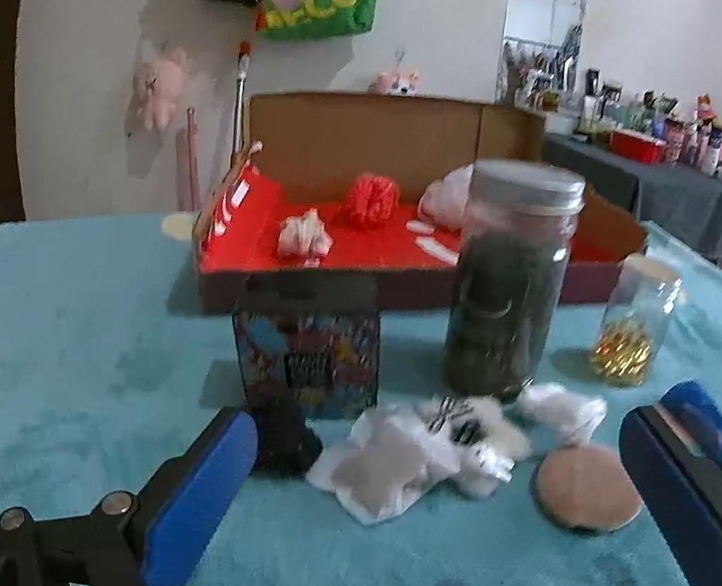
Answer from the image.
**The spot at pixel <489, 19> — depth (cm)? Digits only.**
117.9

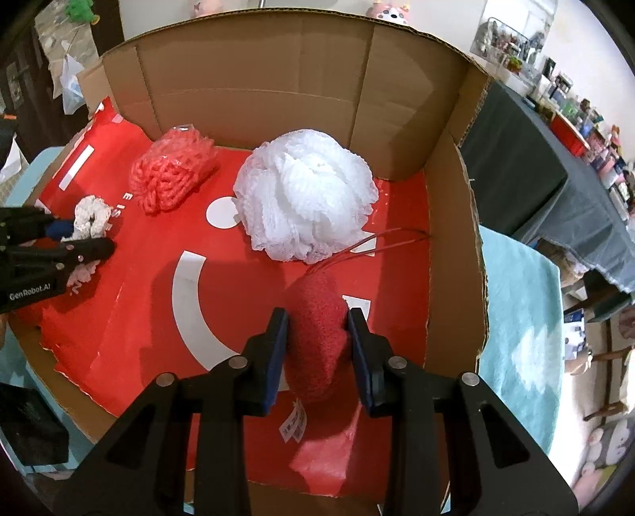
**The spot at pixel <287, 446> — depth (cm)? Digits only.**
10.9

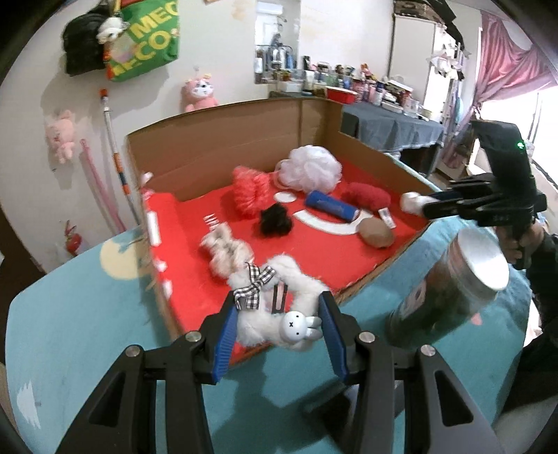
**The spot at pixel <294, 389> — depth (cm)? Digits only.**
15.2

